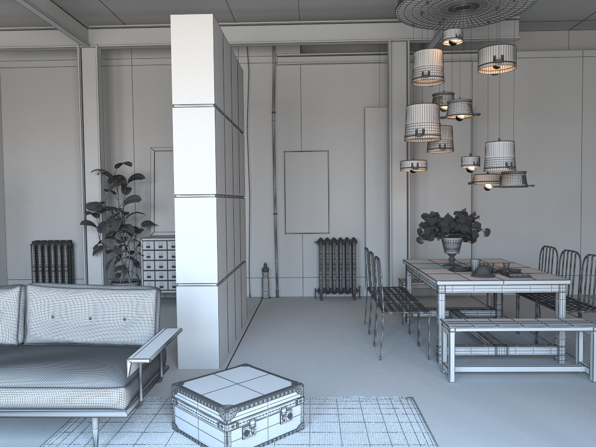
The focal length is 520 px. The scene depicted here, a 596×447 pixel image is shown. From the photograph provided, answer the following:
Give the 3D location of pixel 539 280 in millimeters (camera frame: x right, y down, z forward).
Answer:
(2233, 529, 4765)

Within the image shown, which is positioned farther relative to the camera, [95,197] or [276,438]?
[95,197]

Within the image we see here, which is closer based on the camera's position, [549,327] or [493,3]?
[549,327]

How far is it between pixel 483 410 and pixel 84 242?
6138 mm

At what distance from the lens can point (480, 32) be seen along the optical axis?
7.51 metres

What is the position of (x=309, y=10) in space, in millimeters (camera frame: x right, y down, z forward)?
(174, -3106, 7515)

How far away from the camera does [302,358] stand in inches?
199

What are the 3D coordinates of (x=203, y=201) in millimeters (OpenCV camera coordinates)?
(-867, -205, 4729)

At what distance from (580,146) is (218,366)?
6.71 m

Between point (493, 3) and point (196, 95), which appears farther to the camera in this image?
point (493, 3)

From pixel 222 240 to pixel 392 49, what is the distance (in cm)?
430

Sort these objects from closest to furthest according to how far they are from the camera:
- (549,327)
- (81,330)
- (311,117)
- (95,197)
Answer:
(81,330) < (549,327) < (95,197) < (311,117)

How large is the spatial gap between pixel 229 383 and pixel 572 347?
378 cm

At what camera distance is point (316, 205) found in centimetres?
831

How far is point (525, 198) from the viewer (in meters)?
8.23

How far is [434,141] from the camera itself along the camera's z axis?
6.01m

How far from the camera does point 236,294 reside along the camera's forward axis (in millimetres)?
5907

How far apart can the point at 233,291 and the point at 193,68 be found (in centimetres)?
239

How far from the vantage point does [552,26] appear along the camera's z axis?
8342 mm

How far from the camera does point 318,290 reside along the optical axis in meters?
8.14

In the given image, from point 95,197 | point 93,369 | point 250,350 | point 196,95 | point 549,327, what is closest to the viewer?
point 93,369

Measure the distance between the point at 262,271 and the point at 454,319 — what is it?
417 cm

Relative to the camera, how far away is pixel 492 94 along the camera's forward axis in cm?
817
